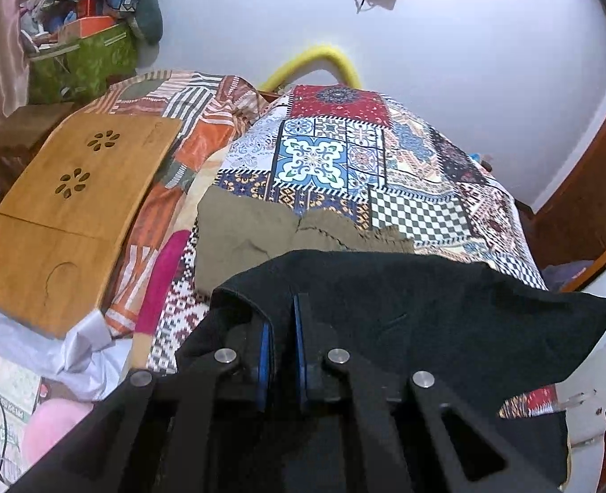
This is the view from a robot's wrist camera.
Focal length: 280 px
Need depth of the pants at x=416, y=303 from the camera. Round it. 0.22 meters
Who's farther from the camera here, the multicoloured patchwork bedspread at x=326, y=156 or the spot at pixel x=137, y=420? The multicoloured patchwork bedspread at x=326, y=156
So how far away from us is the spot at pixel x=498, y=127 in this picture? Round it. 1.32 meters
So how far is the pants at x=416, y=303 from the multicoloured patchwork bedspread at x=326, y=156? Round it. 0.36 meters
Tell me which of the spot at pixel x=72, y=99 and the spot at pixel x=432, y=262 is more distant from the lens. The spot at pixel x=72, y=99
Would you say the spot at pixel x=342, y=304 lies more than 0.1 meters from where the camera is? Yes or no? Yes
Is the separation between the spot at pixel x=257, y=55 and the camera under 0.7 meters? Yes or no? No
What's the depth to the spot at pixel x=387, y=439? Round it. 0.05 meters
